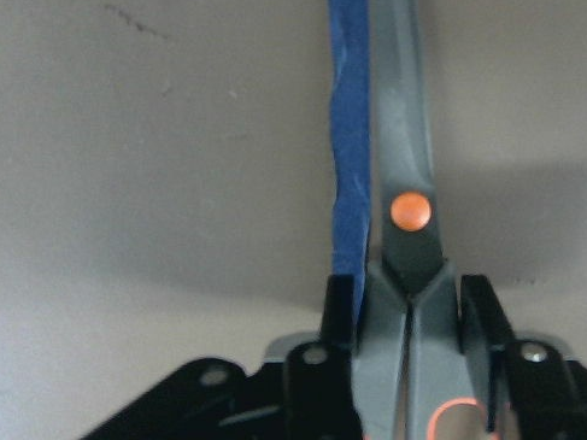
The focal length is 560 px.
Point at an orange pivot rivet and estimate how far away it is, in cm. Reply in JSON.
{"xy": [410, 210], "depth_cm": 14.7}
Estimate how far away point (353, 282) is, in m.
0.155
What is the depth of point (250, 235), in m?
0.156
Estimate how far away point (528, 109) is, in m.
0.147
